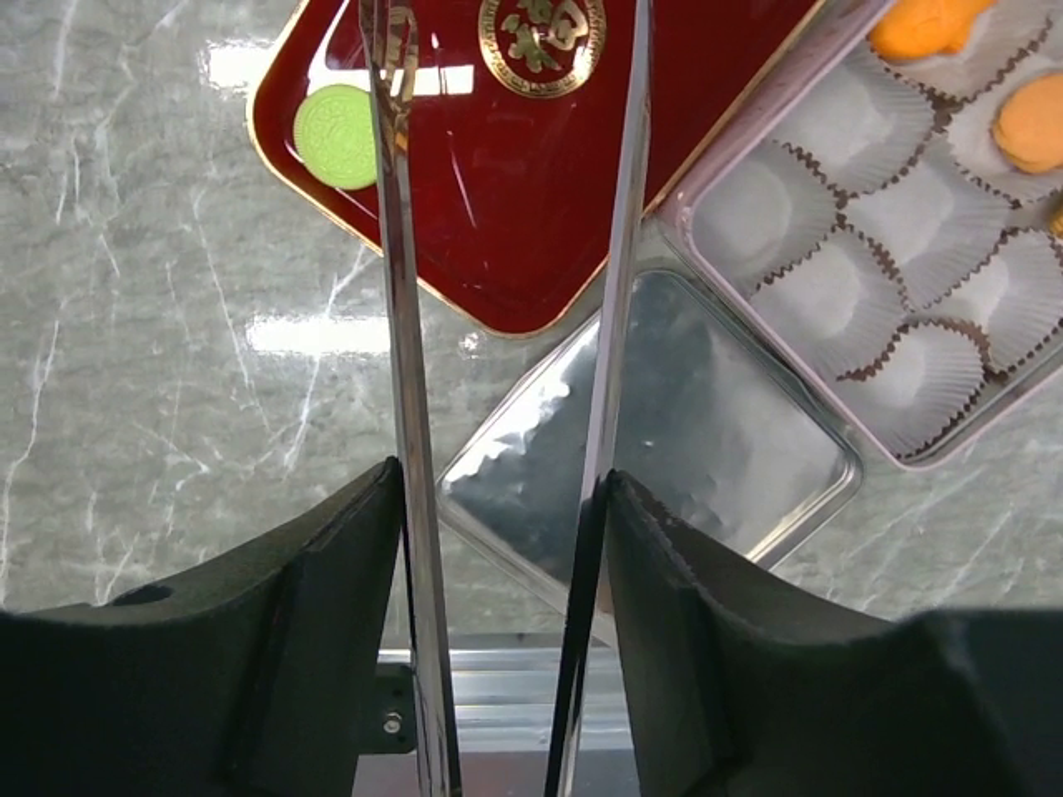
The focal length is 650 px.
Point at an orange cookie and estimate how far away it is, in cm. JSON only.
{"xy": [1027, 128], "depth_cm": 28.6}
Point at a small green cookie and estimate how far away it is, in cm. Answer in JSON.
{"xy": [334, 117], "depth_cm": 28.4}
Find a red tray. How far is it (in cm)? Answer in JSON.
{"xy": [515, 145], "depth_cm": 30.0}
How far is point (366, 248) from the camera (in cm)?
31.7
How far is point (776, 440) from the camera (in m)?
0.364
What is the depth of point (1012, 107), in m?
0.287
